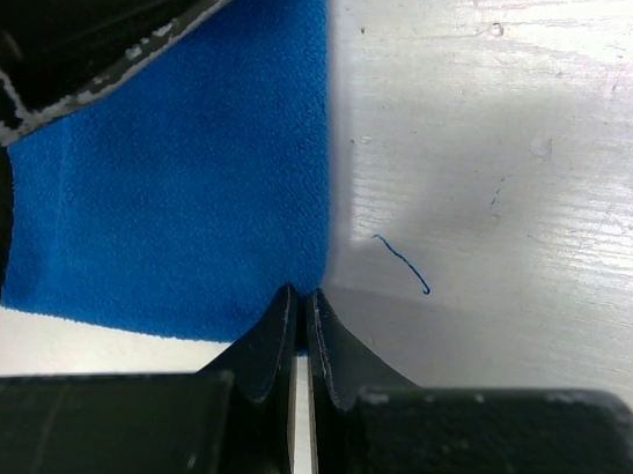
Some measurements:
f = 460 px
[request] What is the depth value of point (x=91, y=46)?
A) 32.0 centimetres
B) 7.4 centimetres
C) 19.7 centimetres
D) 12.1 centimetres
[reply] B
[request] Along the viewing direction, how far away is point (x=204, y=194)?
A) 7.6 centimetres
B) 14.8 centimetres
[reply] B
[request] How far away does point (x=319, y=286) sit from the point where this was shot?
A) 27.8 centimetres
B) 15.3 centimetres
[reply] B
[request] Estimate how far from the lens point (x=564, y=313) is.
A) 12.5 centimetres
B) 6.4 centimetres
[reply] A
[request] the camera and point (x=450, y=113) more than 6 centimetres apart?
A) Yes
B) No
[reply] A
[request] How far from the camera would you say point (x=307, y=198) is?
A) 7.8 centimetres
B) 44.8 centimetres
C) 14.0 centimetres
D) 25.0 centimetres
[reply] C
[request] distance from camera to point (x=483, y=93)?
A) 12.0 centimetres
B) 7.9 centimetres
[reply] A
